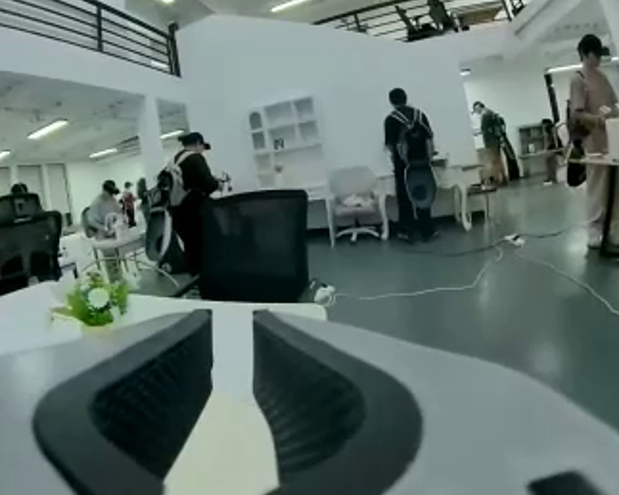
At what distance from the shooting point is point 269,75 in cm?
345.3

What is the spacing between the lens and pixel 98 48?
7.692 feet

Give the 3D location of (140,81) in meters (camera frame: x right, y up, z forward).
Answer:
(-2.210, 2.176, 2.950)

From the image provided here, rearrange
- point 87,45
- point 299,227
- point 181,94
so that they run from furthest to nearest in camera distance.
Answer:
point 181,94
point 87,45
point 299,227

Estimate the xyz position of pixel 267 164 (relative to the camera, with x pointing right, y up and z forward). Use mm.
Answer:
(-551, 1127, 3791)

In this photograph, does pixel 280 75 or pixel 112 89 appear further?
pixel 280 75

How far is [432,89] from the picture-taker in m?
3.279

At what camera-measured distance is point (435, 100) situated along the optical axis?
10.852 feet

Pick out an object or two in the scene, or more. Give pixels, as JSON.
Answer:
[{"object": "notebook", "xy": [225, 476]}]

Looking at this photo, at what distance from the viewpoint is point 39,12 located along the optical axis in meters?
1.538

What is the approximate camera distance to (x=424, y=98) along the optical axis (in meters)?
3.318

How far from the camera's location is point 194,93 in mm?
3844

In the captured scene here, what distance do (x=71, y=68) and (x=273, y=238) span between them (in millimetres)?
3043

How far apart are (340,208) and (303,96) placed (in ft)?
4.937

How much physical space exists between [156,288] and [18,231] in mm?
1850

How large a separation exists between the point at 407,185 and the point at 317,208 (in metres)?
1.322

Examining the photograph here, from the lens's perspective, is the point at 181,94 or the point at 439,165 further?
the point at 181,94

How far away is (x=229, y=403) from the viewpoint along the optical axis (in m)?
0.431
